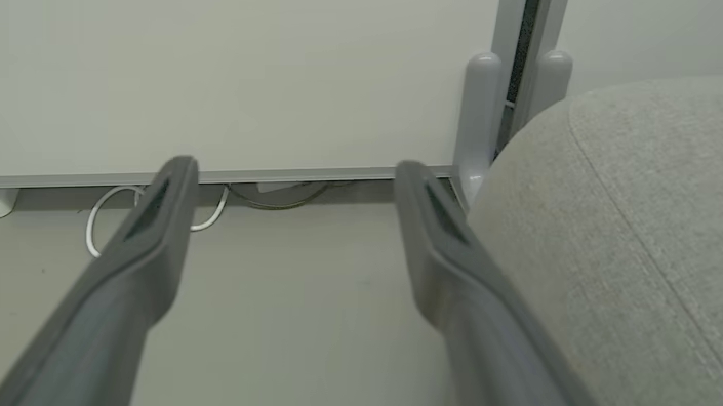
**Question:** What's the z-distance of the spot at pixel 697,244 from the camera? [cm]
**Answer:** Roughly 21.5 cm.

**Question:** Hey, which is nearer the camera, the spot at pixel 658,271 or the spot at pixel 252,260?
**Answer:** Closer: the spot at pixel 658,271

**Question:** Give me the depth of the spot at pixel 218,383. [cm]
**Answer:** Looks like 53.2 cm.

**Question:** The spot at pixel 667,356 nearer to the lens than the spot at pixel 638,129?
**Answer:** Yes

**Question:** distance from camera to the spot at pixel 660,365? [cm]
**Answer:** 19.6 cm or so.

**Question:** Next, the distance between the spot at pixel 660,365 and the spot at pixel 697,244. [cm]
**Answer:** About 5.3 cm, straight-line.

